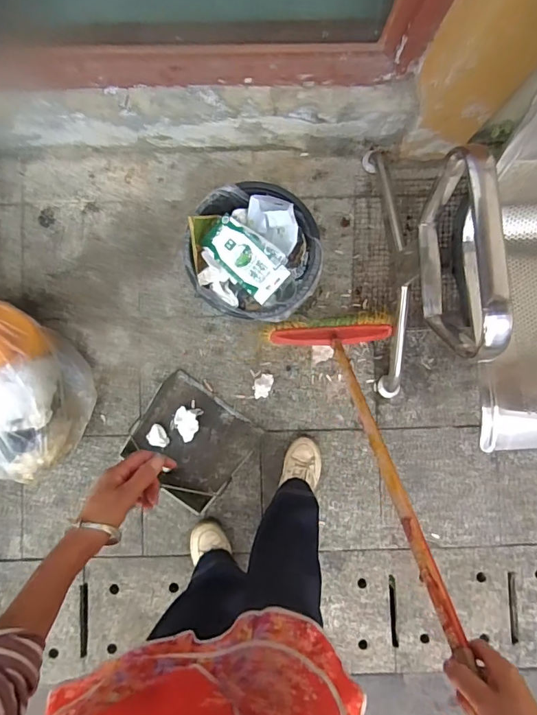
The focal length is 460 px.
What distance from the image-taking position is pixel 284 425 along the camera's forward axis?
114.5 cm

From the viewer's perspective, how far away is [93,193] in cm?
113.2

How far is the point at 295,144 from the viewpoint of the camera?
1136mm

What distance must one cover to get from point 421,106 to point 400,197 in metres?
0.22

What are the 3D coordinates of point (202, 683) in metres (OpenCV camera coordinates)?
(-0.083, 0.412, 0.587)

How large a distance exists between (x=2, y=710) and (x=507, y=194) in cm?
89.3

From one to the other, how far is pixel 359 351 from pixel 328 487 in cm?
34.3

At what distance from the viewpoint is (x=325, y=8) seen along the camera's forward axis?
1087 mm

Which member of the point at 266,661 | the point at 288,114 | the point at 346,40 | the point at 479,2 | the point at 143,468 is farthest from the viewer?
the point at 288,114

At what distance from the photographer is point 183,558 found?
112.0 centimetres

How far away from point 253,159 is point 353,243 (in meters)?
0.32

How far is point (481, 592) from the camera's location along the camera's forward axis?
1135mm

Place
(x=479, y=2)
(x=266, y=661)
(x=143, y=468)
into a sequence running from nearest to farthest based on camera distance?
(x=143, y=468), (x=266, y=661), (x=479, y=2)

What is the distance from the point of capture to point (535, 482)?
1.15 metres

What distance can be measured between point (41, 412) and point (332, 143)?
0.91m

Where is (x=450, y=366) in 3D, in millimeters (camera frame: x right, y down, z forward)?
(446, 23, 1147)

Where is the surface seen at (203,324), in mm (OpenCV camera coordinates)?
(-160, -80, 1137)

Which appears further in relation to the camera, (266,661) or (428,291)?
(428,291)

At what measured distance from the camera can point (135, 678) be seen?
1.991 feet

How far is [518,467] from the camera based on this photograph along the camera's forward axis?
45.46 inches

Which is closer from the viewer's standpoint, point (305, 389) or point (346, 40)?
point (346, 40)

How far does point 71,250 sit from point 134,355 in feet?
0.99

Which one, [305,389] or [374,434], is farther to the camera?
[305,389]
